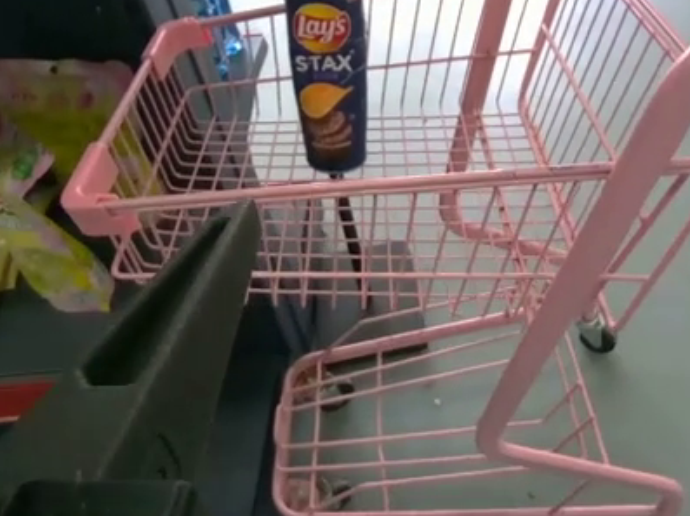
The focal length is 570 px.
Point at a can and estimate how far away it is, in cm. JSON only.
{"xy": [327, 47], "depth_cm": 50.3}
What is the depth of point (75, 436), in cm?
6.8
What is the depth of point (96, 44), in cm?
58.9
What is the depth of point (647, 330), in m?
1.131
